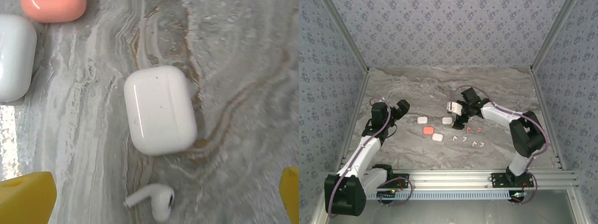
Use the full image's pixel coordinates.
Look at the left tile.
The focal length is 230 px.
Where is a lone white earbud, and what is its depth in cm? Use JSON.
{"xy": [153, 199], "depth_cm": 15.1}
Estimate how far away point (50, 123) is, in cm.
15.9
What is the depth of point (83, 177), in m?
0.155
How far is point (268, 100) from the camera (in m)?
0.181
